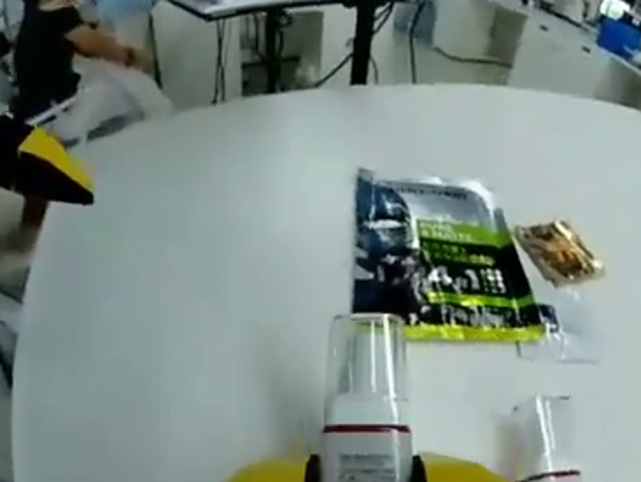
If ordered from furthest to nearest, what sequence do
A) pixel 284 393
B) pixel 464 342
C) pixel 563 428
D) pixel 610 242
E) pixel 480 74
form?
pixel 480 74 → pixel 610 242 → pixel 464 342 → pixel 284 393 → pixel 563 428

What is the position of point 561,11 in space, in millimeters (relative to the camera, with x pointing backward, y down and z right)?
(-2861, -2675, 2458)

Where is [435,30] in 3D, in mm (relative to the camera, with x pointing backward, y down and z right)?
(-3001, -2038, 995)

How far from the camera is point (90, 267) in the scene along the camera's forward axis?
24.0cm

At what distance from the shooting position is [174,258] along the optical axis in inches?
9.60

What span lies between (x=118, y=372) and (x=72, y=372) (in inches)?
1.41

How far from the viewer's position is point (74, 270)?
238mm

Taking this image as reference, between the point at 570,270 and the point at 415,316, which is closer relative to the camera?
the point at 415,316

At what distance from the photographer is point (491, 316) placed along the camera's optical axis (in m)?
0.205

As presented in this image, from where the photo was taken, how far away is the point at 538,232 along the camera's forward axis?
0.878 ft

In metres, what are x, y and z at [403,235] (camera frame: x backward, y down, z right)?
(-0.255, -0.004, 0.058)

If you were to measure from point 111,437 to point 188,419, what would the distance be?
0.047m

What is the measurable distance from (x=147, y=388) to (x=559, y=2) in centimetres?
464.3

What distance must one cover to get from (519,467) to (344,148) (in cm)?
29.8

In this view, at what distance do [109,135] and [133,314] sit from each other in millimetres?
293

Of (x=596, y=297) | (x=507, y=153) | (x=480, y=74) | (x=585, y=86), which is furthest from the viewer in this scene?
(x=480, y=74)

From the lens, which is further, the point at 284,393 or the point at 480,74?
the point at 480,74

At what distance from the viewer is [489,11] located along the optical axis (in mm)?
2697

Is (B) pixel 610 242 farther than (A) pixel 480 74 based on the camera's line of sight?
No

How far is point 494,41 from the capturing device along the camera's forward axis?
291.7 cm

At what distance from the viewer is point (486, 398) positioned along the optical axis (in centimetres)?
17.0

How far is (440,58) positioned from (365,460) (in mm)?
3538

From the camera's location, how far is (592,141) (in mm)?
432
